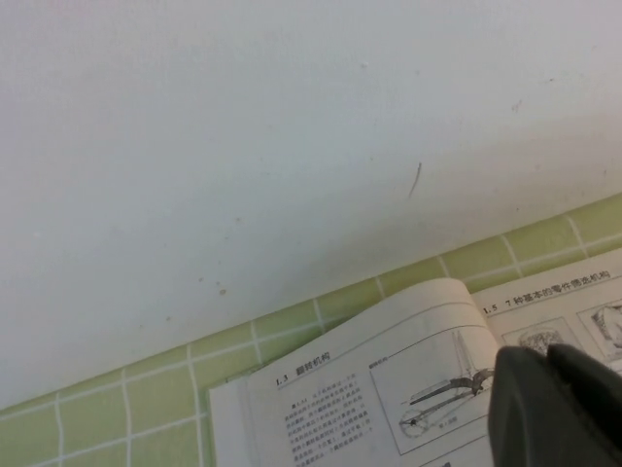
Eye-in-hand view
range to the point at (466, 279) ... 44.5 centimetres
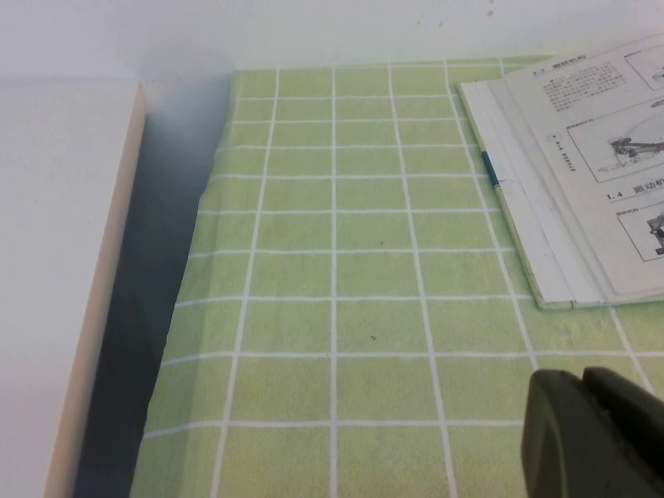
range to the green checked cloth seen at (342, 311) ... 35.4 centimetres
